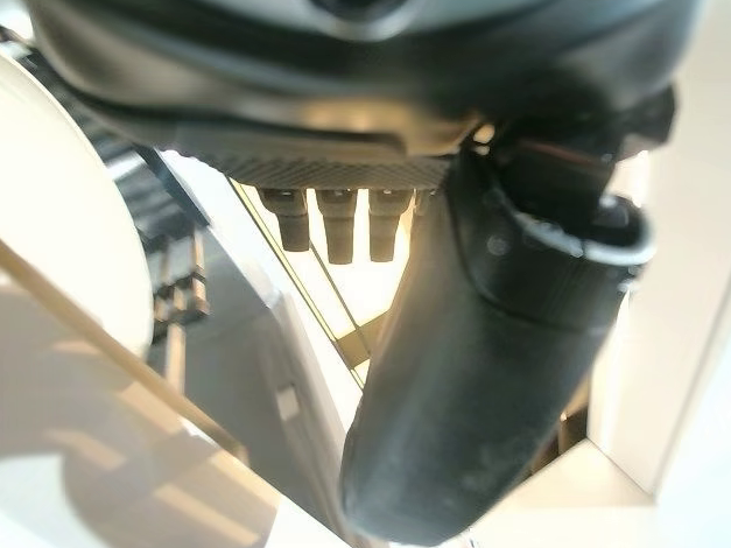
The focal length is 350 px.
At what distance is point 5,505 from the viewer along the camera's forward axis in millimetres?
61

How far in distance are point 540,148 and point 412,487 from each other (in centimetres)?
6.9

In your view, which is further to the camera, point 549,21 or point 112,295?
point 112,295

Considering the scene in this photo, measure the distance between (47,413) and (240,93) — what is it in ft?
0.23

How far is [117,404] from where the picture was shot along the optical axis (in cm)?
8.0

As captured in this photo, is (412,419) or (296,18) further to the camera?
(412,419)

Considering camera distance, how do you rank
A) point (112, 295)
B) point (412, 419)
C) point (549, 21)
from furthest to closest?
point (112, 295) > point (412, 419) > point (549, 21)

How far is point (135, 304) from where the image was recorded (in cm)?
25.1

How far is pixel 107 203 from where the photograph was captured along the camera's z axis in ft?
0.77

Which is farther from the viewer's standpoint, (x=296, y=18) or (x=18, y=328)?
(x=18, y=328)

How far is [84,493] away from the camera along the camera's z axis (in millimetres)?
69

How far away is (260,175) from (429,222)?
3.9 cm

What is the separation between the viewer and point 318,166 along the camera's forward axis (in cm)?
7.1

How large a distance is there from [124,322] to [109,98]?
0.765ft

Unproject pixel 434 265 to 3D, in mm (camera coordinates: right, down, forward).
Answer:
(11, -1, 57)

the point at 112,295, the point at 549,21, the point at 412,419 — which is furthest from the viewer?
the point at 112,295

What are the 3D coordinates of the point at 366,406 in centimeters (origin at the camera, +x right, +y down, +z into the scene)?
(0.0, 2.9, 7.7)

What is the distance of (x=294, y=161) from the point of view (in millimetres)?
69

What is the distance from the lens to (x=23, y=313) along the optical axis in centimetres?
7.2

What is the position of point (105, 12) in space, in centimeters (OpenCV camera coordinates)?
(-2.9, -3.0, 4.2)

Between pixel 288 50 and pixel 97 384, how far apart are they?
0.08m

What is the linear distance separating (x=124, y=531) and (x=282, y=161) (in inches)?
3.71

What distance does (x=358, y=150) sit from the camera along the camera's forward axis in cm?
6.3
